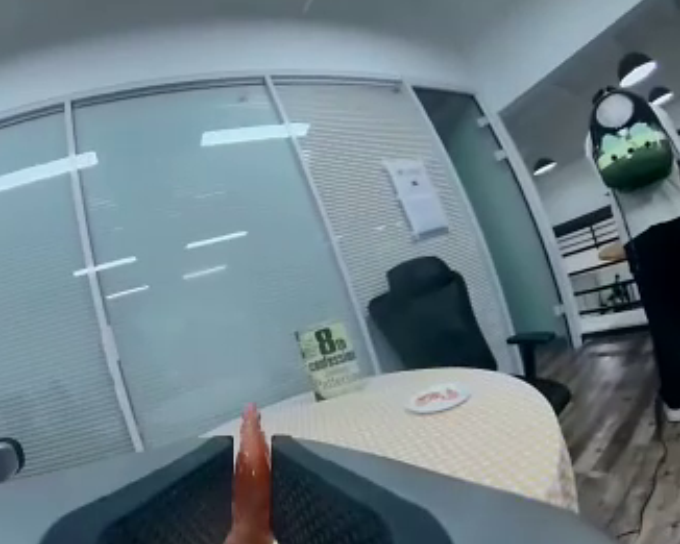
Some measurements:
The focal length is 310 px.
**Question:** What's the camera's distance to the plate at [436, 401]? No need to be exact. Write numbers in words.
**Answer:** seventy-two centimetres

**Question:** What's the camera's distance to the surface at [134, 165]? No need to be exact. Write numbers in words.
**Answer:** one hundred seventeen centimetres

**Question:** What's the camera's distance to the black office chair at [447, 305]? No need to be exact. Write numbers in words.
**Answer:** one hundred fifty-six centimetres

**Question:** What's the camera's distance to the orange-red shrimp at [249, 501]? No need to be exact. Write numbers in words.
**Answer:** nine centimetres

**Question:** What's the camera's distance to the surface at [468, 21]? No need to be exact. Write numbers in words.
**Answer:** two hundred fifty-one centimetres

